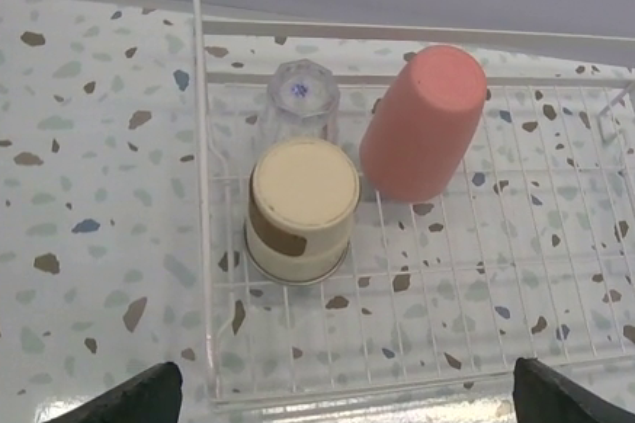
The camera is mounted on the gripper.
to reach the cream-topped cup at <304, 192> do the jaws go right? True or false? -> false
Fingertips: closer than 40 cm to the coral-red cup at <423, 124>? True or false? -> true
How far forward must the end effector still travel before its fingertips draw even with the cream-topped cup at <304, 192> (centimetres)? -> 18 cm
